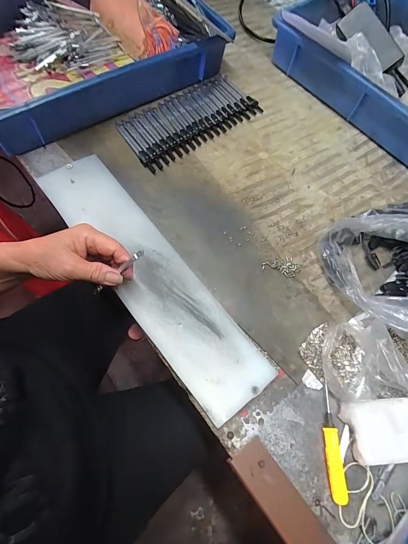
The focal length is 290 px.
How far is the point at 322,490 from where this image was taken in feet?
1.00

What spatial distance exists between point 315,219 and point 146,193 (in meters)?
0.26

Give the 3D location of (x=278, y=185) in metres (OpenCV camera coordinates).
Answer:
(0.118, -0.137, 0.457)

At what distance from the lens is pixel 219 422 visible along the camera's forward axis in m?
0.31

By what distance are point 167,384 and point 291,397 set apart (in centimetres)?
22.4

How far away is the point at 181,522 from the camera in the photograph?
784mm

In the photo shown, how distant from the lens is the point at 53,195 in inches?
15.70

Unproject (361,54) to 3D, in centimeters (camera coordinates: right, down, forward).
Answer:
(24.9, -34.2, 45.3)

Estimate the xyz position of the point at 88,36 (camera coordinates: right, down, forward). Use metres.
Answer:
(-0.195, -0.397, 0.485)

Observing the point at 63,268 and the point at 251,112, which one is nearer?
the point at 63,268

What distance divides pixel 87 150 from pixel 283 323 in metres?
0.38

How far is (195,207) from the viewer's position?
1.404ft

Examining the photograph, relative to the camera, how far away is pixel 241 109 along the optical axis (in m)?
0.50

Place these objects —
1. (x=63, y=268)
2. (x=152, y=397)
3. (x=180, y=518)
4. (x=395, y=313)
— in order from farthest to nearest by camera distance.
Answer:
(x=180, y=518), (x=152, y=397), (x=395, y=313), (x=63, y=268)

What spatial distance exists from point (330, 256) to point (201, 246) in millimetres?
176

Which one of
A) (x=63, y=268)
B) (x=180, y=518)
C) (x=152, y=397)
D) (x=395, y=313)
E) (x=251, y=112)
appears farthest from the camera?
(x=180, y=518)

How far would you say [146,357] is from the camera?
910 millimetres

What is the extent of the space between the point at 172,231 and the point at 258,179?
169 mm

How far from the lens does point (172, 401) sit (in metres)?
0.45

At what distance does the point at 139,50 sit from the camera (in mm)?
502

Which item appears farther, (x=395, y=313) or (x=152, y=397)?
(x=152, y=397)

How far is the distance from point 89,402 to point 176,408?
0.431 ft

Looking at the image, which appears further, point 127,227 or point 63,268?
point 127,227
